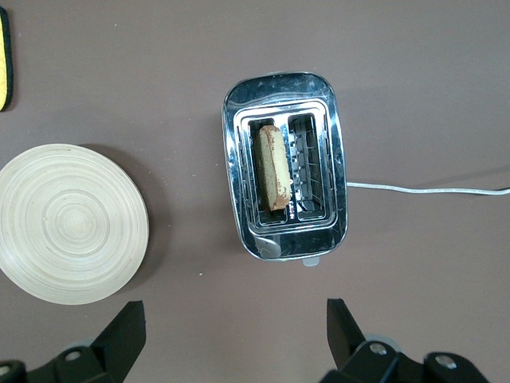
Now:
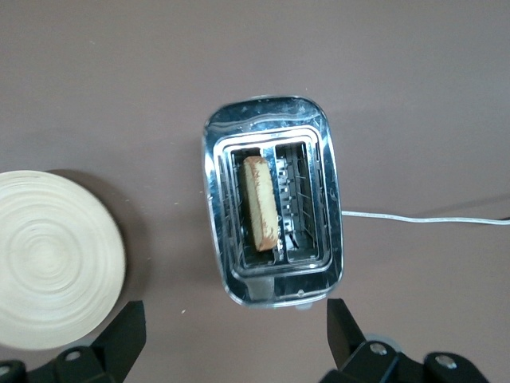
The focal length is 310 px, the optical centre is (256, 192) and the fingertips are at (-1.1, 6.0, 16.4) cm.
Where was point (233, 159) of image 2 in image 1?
[249, 131]
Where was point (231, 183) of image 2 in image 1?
[248, 150]
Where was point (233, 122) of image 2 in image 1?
[251, 95]
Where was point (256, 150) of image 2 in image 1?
[270, 121]
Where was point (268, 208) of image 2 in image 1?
[282, 169]
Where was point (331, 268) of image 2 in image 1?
[336, 226]
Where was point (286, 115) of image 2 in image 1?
[297, 89]
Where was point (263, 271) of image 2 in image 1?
[276, 229]
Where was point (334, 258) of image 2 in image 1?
[339, 217]
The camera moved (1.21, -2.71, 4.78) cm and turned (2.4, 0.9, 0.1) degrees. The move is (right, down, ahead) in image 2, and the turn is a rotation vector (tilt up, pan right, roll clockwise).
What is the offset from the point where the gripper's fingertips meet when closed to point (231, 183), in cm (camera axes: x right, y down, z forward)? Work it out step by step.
Match in image 1: (248, 150)
Lens distortion: small
With the camera's turn undone = (248, 150) rotated by (-2.4, -0.9, -0.1) degrees = (243, 163)
Parallax in y = 163 − 183 = -20 px
Pixels from centre = 163 − 192 = -29 px
Depth = (focal length × move down − pixels from centre × move ahead) / parallax = (310 × (-2.71) − (-29) × 4.78) / (-20) = (-840.1 − (-138.62)) / (-20) = -701.48 / (-20) = 35.1 cm
Right of the camera = (x − centre x) × depth / focal length = (231 − 256) × 35.1 / 310 = -2.8 cm
Down from the camera = (y − centre y) × depth / focal length = (183 − 192) × 35.1 / 310 = -1.0 cm
Offset = (right, down, depth) − fingertips = (-2.8, -1.0, 35.1) − (-1.1, 6.0, 16.4) = (-1.7, -7.0, 18.7) cm
Between the fingers? no
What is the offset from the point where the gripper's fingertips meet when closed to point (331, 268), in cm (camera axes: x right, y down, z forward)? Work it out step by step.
Match in image 1: (336, 226)
Lens distortion: small
With the camera's turn undone = (336, 226) rotated by (-2.4, -0.9, -0.1) degrees = (331, 239)
Parallax in y = 239 − 268 = -29 px
Pixels from centre = 239 − 192 = 47 px
Depth = (focal length × move down − pixels from centre × move ahead) / parallax = (310 × (-2.71) − 47 × 4.78) / (-29) = (-840.1 − 224.66) / (-29) = -1064.76 / (-29) = 36.7 cm
Right of the camera = (x − centre x) × depth / focal length = (331 − 256) × 36.7 / 310 = 8.9 cm
Down from the camera = (y − centre y) × depth / focal length = (268 − 192) × 36.7 / 310 = 9.0 cm
Offset = (right, down, depth) − fingertips = (8.9, 9.0, 36.7) − (-1.1, 6.0, 16.4) = (10.0, 3.0, 20.3) cm
Between the fingers? no
